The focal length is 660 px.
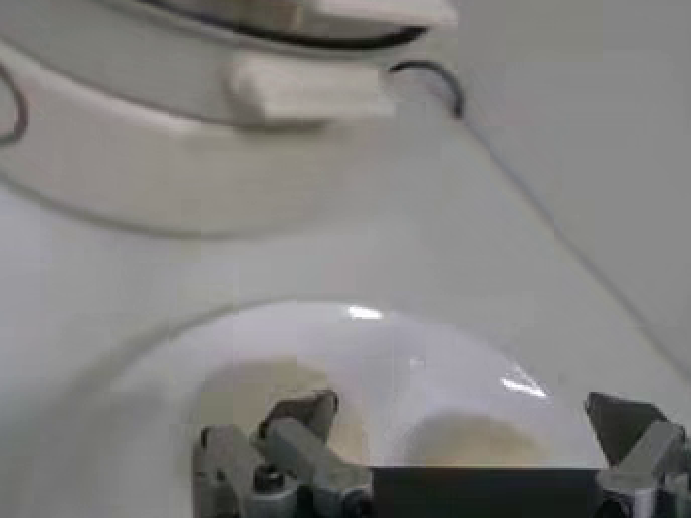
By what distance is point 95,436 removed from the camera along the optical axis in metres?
0.286

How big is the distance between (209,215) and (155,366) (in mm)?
81

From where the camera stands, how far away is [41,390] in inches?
11.84

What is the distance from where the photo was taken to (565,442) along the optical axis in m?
0.350

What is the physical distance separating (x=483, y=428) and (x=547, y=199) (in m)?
0.206

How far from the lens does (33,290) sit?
1.067ft

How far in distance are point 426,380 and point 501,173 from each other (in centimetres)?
19.5

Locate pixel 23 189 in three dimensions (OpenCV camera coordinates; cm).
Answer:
(-15.9, -3.5, 35.2)

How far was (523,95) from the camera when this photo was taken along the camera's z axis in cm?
54.8

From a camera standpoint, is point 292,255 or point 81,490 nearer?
point 81,490

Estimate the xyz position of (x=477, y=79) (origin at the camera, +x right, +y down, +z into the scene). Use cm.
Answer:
(11.1, -15.0, 53.8)

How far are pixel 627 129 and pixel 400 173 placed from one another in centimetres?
20.1

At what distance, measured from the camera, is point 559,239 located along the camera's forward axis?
45.9 centimetres

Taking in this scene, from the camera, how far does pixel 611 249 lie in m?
0.472

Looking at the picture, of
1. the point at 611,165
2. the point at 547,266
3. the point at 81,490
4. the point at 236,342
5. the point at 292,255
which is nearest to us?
the point at 81,490

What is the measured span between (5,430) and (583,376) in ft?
0.997

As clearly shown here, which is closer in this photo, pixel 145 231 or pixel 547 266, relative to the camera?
pixel 145 231

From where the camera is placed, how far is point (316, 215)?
40.0 centimetres

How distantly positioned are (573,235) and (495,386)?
16.3cm

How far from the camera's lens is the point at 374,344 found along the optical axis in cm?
34.7

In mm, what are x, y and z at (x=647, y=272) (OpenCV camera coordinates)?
(233, 10, 480)

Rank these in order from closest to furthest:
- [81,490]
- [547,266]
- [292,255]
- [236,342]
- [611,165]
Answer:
1. [81,490]
2. [236,342]
3. [292,255]
4. [547,266]
5. [611,165]

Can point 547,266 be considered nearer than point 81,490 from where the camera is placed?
No
